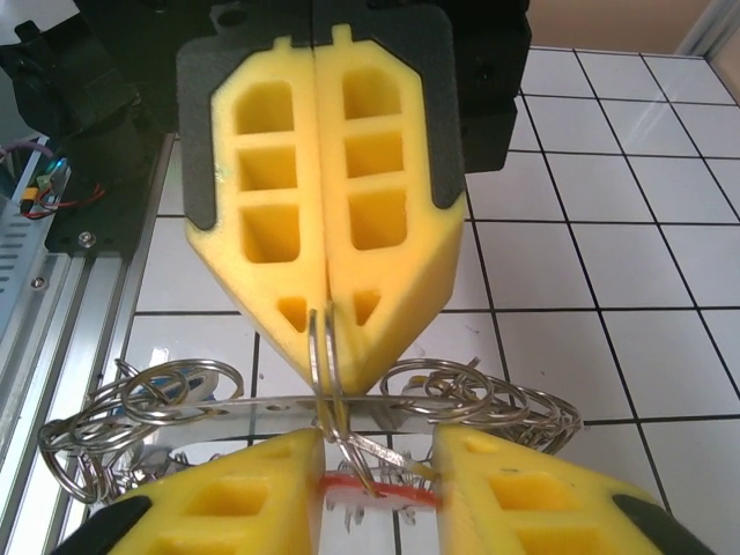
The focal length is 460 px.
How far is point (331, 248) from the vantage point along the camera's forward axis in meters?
0.080

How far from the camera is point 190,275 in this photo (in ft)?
1.270

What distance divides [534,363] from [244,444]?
0.778 ft

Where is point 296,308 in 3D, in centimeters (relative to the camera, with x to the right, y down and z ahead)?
(-1.3, 0.5, 8.1)

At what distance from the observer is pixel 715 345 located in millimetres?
405

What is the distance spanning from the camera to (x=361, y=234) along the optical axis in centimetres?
8.6

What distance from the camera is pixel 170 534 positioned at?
0.057 metres

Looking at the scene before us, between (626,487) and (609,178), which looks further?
(609,178)

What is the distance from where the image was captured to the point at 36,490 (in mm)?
295

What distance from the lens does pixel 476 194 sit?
0.469 m

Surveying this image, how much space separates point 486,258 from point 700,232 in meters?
0.243

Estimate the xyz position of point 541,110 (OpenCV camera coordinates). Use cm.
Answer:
(20.9, -20.9, 55.2)

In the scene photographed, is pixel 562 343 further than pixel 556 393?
Yes

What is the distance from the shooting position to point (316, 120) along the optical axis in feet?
0.272

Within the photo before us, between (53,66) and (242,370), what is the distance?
244 mm

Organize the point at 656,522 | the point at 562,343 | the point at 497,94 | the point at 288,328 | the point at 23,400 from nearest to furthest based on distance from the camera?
the point at 656,522, the point at 288,328, the point at 497,94, the point at 23,400, the point at 562,343

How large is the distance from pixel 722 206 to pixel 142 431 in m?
0.599
